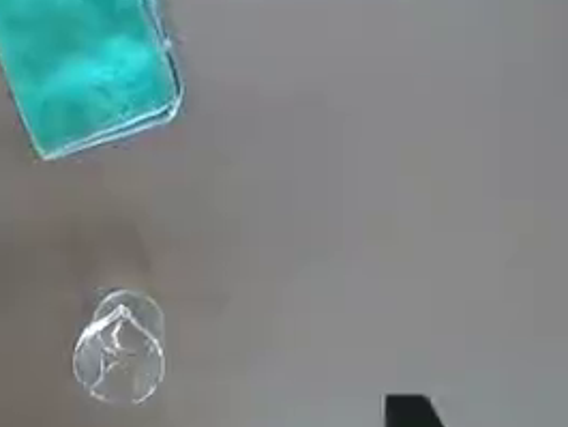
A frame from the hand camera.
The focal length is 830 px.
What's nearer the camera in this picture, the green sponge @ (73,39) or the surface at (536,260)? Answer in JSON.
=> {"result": "green sponge @ (73,39)"}
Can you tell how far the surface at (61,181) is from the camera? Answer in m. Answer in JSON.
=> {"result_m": 0.589}
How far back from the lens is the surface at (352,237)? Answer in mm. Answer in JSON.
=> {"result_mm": 619}
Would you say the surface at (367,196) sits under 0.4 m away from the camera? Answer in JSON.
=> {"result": false}
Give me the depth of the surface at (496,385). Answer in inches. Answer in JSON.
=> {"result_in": 25.9}
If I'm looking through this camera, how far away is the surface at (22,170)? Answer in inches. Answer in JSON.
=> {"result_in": 23.0}
